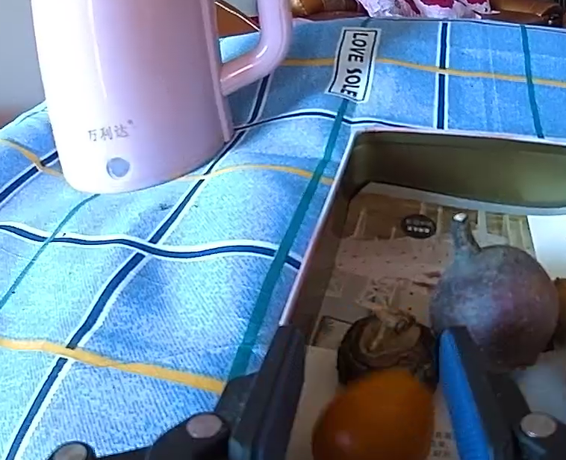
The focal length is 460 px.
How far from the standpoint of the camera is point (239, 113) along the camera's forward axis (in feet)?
1.244

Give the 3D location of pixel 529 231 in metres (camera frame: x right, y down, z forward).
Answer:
(0.130, 0.001, 0.216)

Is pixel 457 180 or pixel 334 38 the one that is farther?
pixel 334 38

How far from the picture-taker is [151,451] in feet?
0.246

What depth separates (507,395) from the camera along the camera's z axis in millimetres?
82

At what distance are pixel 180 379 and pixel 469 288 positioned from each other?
0.111m

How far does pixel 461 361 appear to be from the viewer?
0.095m

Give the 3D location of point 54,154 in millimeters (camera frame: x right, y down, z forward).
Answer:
(-195, -60, 346)

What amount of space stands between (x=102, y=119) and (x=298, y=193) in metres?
0.138

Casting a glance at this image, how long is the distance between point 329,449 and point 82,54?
10.39 inches

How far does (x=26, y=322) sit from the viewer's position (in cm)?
20.5

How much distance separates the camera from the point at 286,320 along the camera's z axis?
0.437ft

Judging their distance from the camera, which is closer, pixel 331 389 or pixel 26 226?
pixel 331 389

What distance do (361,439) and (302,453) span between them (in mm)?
39

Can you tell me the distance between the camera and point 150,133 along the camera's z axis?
28.8 centimetres

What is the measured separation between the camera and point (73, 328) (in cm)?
19.3

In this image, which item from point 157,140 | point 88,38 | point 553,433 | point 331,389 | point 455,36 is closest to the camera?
point 553,433

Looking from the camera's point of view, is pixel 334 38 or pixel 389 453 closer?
pixel 389 453

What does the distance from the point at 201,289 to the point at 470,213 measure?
14.6 centimetres

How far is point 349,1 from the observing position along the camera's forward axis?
2.127 m

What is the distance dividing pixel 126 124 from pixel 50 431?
19.4 centimetres

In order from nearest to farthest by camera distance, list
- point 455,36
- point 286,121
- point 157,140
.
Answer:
point 157,140, point 286,121, point 455,36

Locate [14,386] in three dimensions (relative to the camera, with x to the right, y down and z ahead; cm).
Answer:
(-12.3, 6.8, 17.0)
